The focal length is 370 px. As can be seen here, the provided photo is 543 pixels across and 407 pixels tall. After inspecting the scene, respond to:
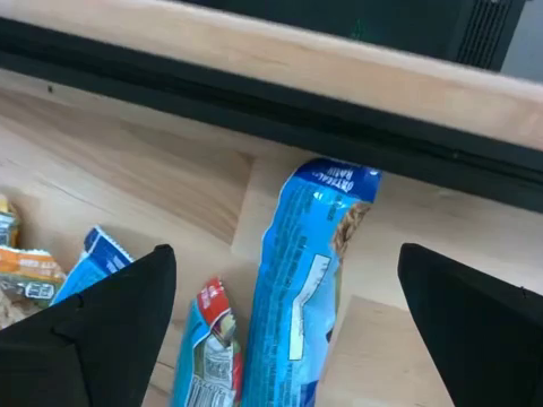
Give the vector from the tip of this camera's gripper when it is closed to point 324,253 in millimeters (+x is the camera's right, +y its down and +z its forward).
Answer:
(10, -1, 18)

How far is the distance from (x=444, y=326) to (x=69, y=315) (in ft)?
0.264

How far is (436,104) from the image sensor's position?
13.0 cm

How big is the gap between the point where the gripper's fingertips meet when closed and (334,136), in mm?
47

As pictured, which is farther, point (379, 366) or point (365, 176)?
point (379, 366)

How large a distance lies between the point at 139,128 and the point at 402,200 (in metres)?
0.112

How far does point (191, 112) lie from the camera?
5.40 inches

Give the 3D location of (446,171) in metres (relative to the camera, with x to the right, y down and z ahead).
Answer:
(0.060, -0.011, 0.128)

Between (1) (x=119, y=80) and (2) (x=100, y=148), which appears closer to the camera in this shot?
(1) (x=119, y=80)

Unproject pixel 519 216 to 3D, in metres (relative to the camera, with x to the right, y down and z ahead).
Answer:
(0.091, 0.005, 0.137)

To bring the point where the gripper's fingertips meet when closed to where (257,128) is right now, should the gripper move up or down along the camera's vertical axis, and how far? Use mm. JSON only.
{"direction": "up", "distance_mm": 45}

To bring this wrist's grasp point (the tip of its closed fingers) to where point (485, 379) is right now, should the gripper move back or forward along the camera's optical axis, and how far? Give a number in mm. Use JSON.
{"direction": "back", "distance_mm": 34}

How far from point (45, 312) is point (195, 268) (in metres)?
0.099

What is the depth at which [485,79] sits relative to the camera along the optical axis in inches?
5.13

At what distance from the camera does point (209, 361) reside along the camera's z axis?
14.0 centimetres

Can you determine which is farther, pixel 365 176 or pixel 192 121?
pixel 192 121

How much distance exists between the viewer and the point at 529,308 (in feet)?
0.231

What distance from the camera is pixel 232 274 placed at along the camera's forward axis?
0.524ft

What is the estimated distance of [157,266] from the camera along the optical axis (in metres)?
0.088

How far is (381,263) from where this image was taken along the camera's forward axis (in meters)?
0.149

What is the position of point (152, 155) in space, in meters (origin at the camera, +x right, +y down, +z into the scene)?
(-0.051, -0.021, 0.157)

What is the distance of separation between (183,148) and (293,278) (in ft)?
0.233

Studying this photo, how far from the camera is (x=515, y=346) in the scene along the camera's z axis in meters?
0.068

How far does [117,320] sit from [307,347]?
86mm

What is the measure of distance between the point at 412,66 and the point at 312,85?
3.6 cm
